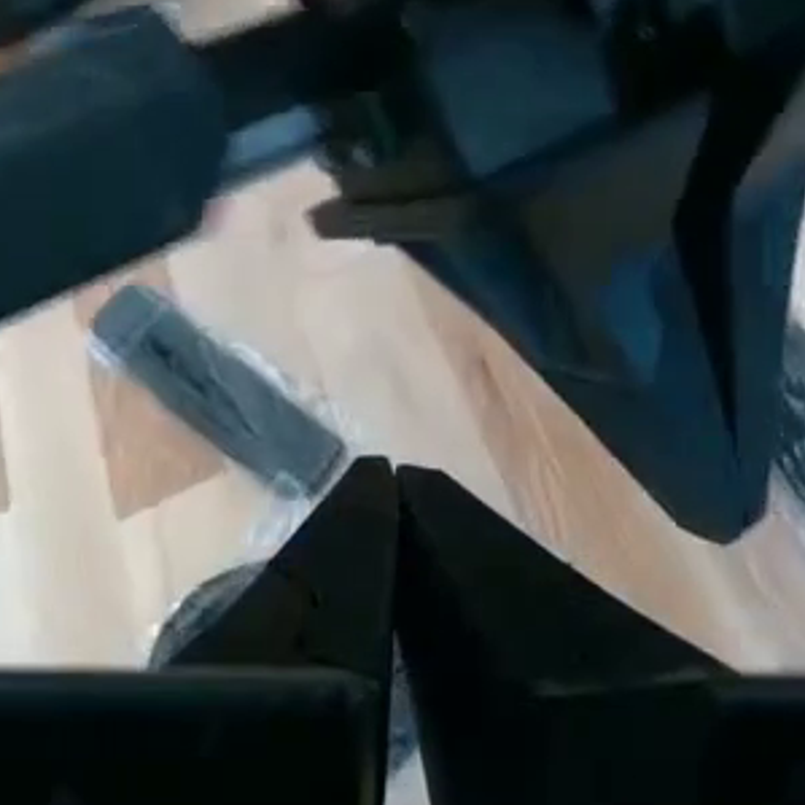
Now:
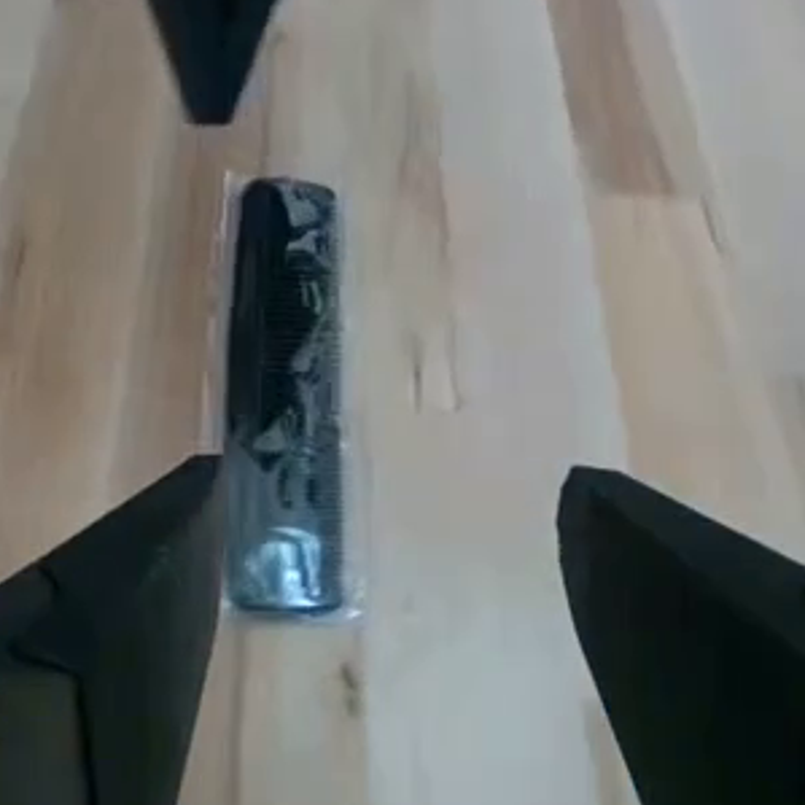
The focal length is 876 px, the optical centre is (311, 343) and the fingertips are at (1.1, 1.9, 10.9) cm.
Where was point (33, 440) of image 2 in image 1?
[599, 493]
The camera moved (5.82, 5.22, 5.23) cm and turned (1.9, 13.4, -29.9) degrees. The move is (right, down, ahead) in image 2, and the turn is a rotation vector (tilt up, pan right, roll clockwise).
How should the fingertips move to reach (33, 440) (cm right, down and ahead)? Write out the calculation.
In image 1: (599, 493)
Lens distortion: small
With the camera's turn undone = (599, 493) rotated by (-1.9, -13.4, 29.9) degrees = (279, 585)
Parallax in x = 279 - 33 = 246 px
Pixels from centre = 279 - 311 = -32 px
Depth = (focal length · move right - pixels from centre · move ahead) / parallax = (876 · 5.82 - (-32) · 5.23) / 246 = (5098.32 - (-167.36)) / 246 = 5265.68 / 246 = 21.4 cm
Right of the camera = (x - centre x) · depth / focal length = (33 - 311) · 21.4 / 876 = -6.8 cm
Down from the camera = (y - centre y) · depth / focal length = (440 - 343) · 21.4 / 876 = 2.4 cm
From the fingertips = (right, down, depth) - fingertips = (-6.8, 2.4, 21.4) - (1.1, 1.9, 10.9) = (-7.9, 0.5, 10.5) cm
Between the fingers? no
